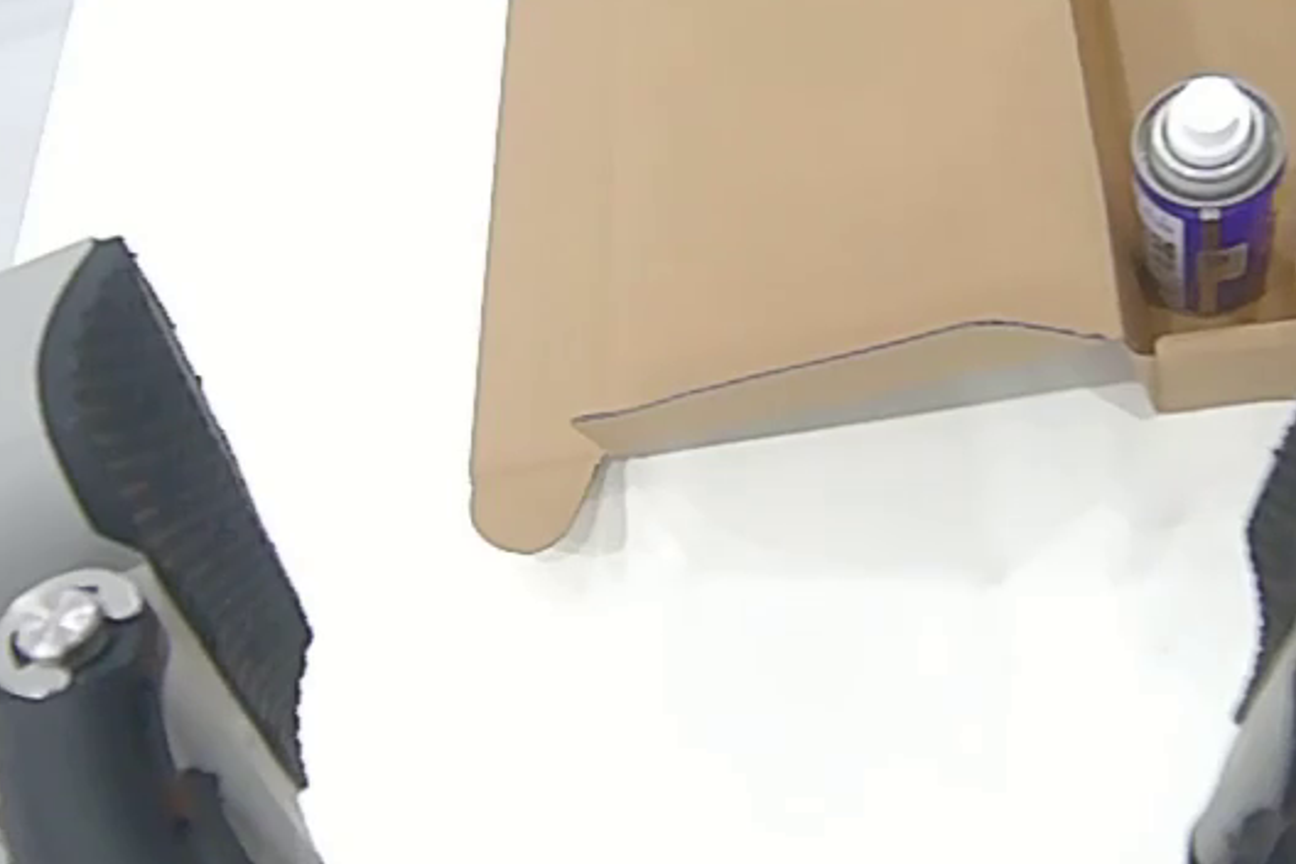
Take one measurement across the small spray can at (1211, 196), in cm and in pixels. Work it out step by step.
True size ≈ 4.1 cm
Endpoints: (1137, 196), (1277, 196)
Apparent size = 1277 - 1137 = 140 px
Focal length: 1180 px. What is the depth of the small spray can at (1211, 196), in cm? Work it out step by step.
Depth = focal length * true size / apparent size = 1180 * 4.1 / 140 = 34.6 cm
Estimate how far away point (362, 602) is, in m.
0.488
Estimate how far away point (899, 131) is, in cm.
43.8
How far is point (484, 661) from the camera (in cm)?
46.2
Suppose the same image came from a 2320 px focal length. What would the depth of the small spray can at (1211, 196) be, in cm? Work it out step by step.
Depth = focal length * true size / apparent size = 2320 * 4.1 / 140 = 67.9 cm
